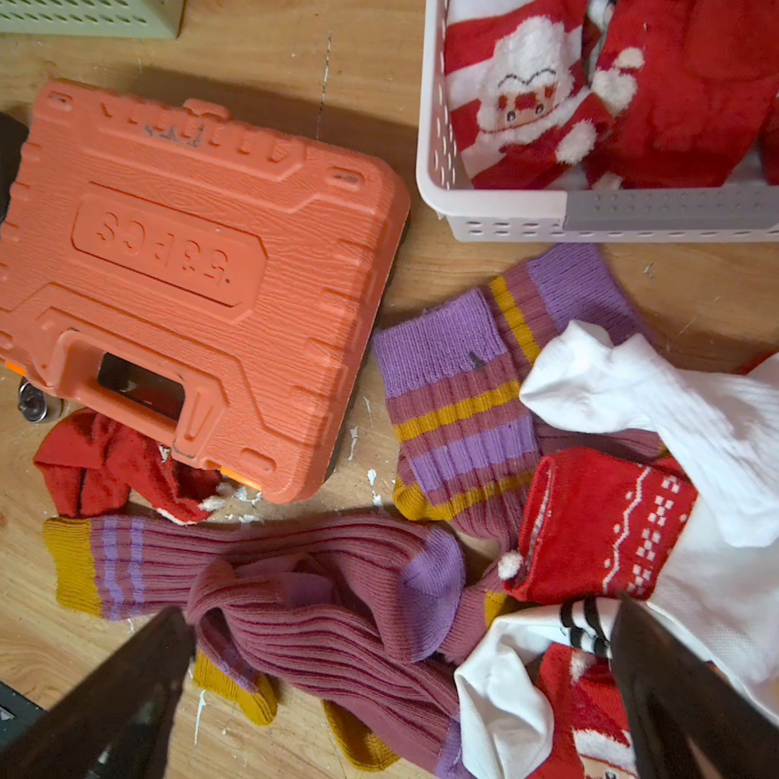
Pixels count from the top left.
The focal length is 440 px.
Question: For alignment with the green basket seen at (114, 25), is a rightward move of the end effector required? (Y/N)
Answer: N

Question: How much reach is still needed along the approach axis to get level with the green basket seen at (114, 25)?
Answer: 342 millimeters.

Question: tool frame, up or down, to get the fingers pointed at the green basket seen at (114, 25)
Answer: Up.

